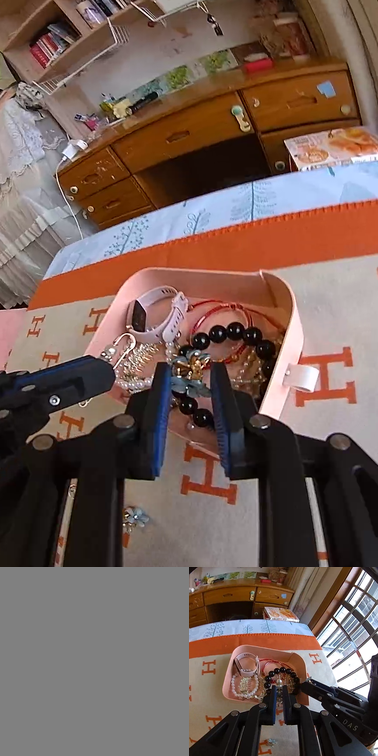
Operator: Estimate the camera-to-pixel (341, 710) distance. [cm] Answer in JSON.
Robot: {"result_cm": 6.8}
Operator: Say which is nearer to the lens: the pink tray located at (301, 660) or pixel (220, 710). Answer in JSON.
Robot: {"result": "pixel (220, 710)"}
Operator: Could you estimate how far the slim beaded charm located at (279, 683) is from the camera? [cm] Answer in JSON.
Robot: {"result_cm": 13.1}
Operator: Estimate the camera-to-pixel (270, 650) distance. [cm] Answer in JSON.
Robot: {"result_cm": 21.8}
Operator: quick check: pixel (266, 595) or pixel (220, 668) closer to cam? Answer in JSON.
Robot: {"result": "pixel (220, 668)"}
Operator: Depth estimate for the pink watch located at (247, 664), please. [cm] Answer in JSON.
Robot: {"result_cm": 22.1}
